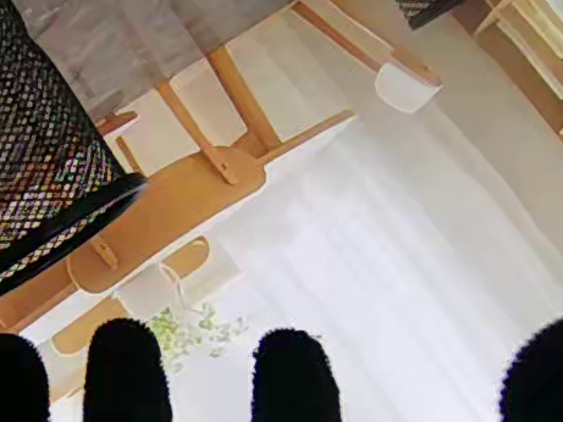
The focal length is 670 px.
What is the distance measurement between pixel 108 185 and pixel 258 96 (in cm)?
37.3

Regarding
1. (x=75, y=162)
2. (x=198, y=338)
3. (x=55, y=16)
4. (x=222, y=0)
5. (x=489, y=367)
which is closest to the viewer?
(x=75, y=162)

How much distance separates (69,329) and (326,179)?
0.786 feet

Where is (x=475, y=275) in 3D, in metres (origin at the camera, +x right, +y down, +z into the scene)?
(0.149, 0.053, 0.561)

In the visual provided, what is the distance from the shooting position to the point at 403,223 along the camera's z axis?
564 mm

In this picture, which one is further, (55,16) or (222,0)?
(222,0)

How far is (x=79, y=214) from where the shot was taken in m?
0.21

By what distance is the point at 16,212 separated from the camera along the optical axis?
8.26 inches

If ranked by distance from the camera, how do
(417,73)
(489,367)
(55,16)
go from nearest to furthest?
(55,16) → (489,367) → (417,73)

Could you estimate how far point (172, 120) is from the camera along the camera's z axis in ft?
1.83

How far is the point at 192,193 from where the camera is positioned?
53.7cm

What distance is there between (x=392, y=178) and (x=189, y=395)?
0.792 feet

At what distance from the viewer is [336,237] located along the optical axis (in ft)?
1.80

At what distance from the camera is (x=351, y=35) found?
24.29 inches

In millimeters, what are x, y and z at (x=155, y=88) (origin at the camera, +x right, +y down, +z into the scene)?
(-106, -101, 562)

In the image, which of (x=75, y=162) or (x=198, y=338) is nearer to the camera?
(x=75, y=162)

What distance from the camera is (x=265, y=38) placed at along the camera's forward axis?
1.968ft

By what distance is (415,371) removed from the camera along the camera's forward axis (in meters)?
0.53

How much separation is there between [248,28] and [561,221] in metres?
0.30

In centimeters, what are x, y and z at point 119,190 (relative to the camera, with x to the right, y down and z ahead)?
(-5.4, -0.7, 21.9)

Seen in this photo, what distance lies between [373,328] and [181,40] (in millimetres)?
257

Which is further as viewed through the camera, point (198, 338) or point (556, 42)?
point (556, 42)

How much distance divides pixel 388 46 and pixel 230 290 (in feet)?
0.84
